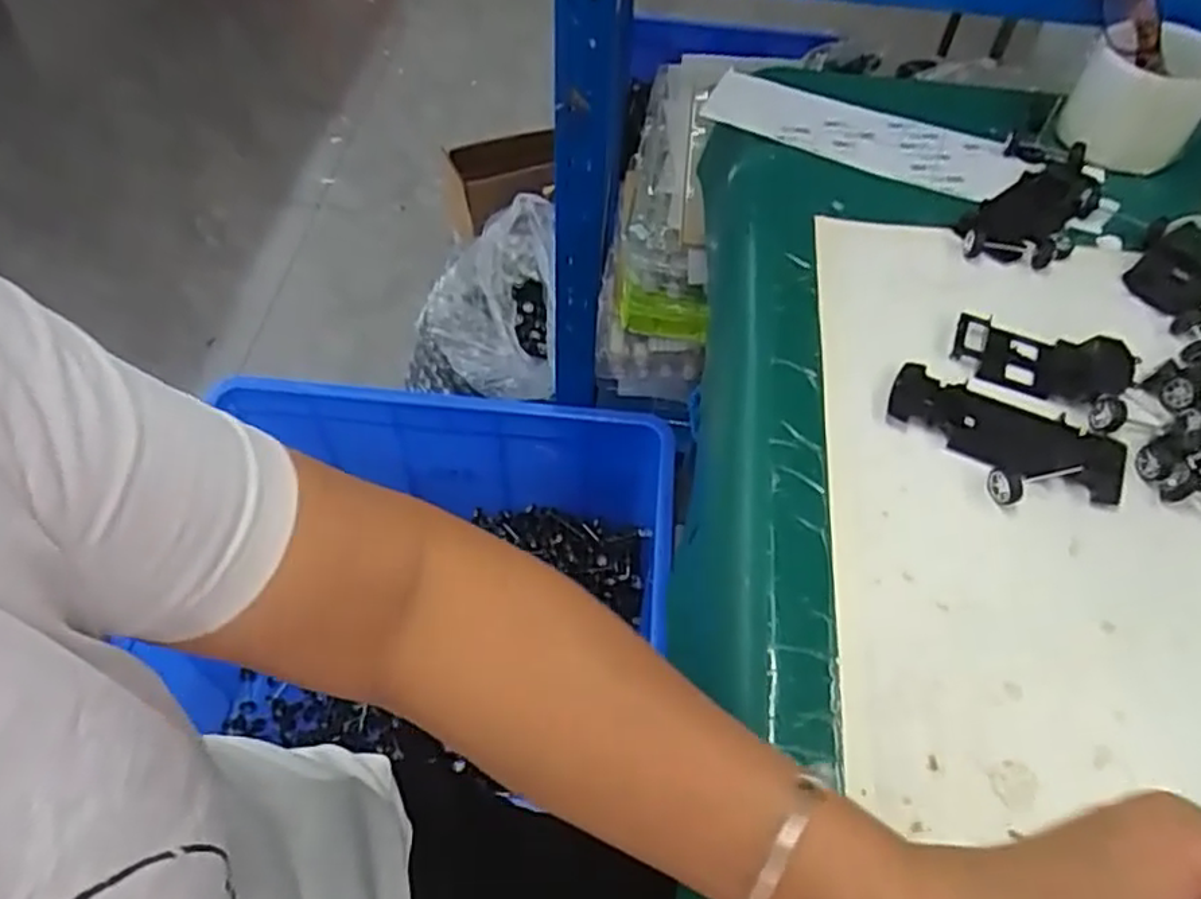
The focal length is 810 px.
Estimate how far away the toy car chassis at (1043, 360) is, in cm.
47.3
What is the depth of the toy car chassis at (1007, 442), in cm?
44.6
